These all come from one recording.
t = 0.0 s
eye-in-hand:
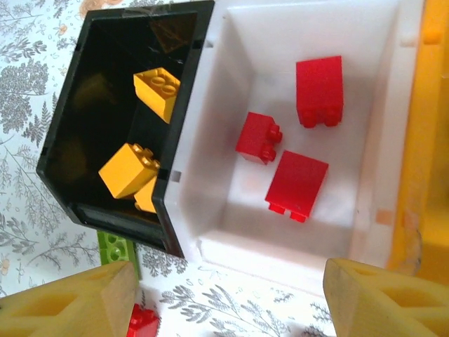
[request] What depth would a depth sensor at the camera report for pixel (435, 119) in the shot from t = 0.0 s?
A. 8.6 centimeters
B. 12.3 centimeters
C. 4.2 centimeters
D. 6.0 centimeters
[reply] B
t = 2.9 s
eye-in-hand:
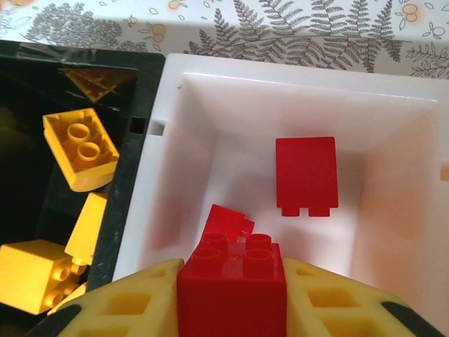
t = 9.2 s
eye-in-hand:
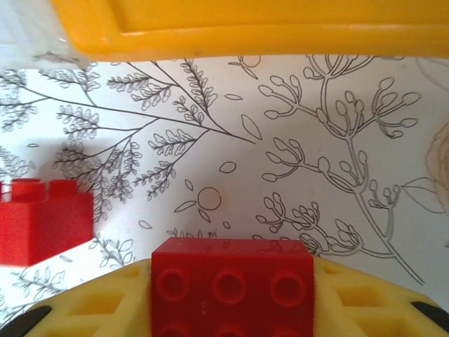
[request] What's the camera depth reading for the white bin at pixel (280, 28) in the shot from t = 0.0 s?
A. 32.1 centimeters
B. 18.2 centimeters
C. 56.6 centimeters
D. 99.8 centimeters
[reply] B
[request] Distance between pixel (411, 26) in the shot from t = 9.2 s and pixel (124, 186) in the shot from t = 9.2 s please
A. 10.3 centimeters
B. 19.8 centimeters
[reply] A
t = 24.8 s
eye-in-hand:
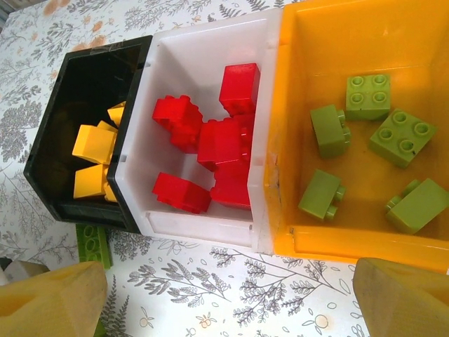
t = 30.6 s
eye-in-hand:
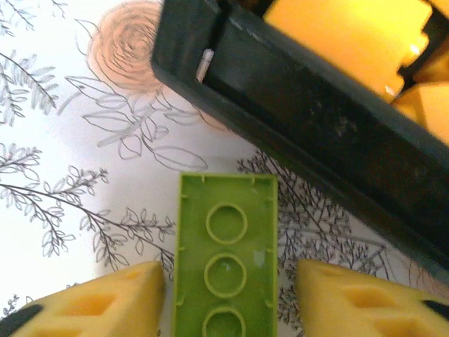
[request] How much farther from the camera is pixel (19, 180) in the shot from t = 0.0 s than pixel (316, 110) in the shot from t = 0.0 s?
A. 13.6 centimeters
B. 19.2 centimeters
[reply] A
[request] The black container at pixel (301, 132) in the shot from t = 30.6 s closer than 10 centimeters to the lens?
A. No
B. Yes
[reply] B
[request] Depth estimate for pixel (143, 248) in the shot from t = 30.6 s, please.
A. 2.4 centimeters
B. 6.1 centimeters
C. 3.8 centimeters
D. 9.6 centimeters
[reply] D
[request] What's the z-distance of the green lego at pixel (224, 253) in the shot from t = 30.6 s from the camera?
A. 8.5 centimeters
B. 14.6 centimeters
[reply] A
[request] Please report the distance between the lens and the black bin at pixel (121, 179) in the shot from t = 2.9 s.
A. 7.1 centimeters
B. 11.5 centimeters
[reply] B
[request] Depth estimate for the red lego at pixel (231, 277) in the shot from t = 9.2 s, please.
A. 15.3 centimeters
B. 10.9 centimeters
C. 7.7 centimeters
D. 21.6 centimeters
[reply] C
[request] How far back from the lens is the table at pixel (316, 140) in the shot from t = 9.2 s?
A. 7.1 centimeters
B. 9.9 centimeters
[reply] B
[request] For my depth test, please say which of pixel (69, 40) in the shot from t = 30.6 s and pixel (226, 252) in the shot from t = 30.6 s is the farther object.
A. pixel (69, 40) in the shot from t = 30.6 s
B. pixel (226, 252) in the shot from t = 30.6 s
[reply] A
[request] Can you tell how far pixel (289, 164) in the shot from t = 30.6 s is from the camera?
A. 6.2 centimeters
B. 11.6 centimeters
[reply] A
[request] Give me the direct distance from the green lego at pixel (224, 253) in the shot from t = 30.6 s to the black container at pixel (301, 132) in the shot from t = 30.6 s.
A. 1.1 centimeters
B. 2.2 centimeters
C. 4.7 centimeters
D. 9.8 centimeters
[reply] C
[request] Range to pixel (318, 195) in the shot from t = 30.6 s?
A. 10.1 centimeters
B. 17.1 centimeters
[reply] A
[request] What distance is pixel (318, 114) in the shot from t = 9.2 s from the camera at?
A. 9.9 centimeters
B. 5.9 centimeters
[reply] A
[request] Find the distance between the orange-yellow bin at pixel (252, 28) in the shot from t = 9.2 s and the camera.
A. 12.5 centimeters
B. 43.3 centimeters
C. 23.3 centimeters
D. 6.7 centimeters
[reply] D
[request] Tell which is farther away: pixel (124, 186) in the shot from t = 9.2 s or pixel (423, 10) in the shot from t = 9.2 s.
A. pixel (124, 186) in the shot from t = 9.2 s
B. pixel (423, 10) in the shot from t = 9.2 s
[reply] A
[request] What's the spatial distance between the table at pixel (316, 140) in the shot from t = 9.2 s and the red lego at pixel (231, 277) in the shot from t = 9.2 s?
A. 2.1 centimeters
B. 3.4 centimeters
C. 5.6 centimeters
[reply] C
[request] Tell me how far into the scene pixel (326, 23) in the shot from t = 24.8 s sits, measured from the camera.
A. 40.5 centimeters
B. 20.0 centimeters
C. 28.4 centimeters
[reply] B
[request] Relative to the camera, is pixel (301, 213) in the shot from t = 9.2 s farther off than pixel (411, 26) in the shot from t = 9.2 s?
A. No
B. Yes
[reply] B
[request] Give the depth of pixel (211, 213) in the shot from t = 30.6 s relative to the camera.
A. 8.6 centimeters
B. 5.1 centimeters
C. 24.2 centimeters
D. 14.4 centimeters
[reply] A
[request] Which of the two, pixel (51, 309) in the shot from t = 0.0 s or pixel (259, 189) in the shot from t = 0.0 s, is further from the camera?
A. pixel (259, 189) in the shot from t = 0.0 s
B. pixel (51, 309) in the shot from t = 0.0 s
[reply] A
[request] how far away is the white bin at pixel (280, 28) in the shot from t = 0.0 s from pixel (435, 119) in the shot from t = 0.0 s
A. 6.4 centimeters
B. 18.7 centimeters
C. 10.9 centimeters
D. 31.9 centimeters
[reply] C
